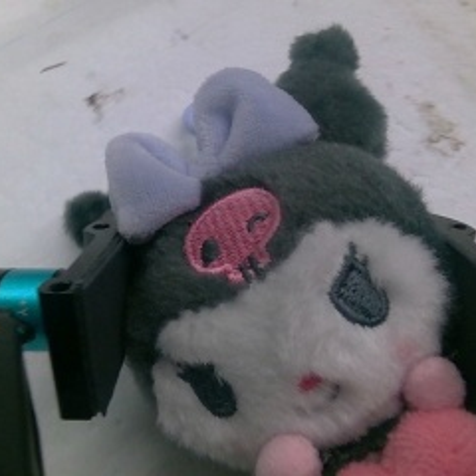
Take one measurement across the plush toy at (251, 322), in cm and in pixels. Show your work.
True size ≈ 6.7 cm
Edge pixels: (135, 374), (438, 240)
Size in the image = sqrt((438 - 135)^2 + (374 - 240)^2) = 331 px
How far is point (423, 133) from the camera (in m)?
0.146
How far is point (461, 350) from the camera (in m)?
0.082
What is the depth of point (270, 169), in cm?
8.4
